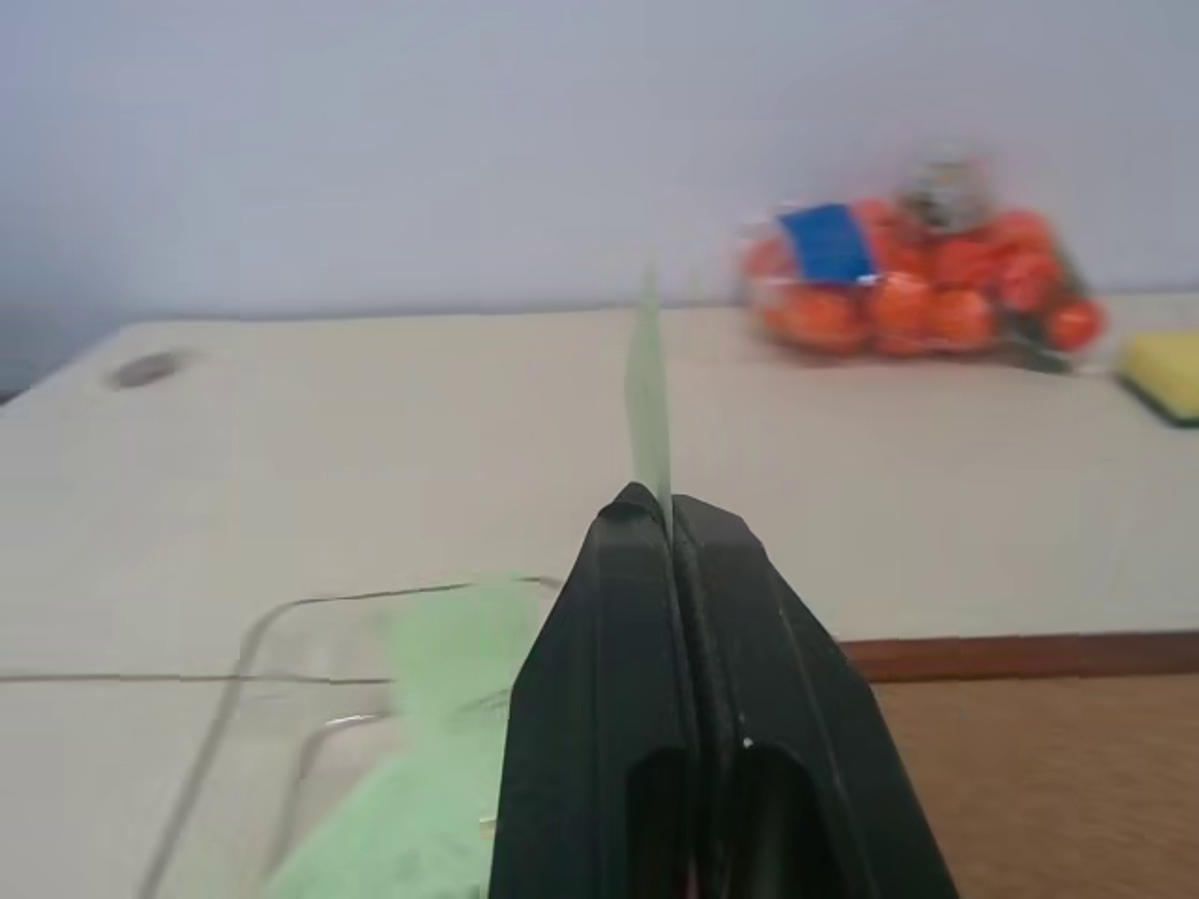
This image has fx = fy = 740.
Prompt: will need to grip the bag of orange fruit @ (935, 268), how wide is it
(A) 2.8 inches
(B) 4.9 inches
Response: B

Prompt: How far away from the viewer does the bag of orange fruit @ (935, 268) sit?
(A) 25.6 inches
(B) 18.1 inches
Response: B

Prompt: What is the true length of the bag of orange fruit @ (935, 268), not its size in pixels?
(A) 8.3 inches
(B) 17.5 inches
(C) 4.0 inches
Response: A

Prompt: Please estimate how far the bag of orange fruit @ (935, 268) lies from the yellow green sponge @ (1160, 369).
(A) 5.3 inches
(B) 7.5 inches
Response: A

